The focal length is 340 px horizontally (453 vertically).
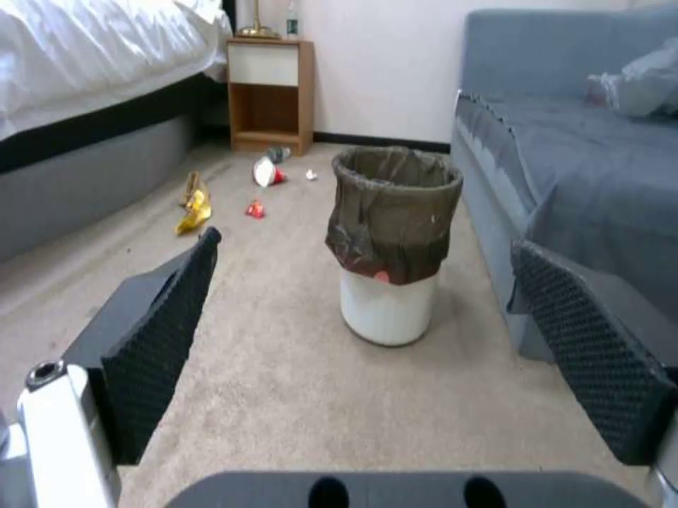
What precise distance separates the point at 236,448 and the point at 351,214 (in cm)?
33.6

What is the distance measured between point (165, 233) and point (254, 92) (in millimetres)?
1086

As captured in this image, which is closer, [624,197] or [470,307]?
[624,197]

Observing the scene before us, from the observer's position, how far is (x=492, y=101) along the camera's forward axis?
1.17 m

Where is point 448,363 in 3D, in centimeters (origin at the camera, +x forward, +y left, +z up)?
(64.0, -19.8, -15.4)

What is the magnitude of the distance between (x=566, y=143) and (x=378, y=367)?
515 mm

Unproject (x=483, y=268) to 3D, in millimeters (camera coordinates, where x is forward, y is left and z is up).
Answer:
(943, -389, -32)

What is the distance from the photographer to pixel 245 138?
69.84 inches

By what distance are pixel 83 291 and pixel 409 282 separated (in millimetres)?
713

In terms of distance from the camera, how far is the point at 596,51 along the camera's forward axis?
59.41 inches

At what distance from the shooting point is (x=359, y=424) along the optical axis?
1.697ft

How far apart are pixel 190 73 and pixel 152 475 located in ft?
4.24

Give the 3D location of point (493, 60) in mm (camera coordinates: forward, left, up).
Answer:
(1607, -713, 683)

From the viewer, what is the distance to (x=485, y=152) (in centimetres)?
95.1

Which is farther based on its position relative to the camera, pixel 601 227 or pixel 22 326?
pixel 22 326

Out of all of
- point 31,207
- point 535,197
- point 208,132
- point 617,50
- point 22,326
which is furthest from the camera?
point 208,132

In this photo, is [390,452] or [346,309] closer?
[390,452]

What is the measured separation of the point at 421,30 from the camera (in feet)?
5.71

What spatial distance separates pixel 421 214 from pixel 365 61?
1.44 m

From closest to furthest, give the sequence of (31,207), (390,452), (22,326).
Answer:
(390,452)
(22,326)
(31,207)

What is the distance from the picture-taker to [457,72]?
70.24 inches

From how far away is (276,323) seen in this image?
0.71 m

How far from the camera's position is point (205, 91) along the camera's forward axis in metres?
1.63
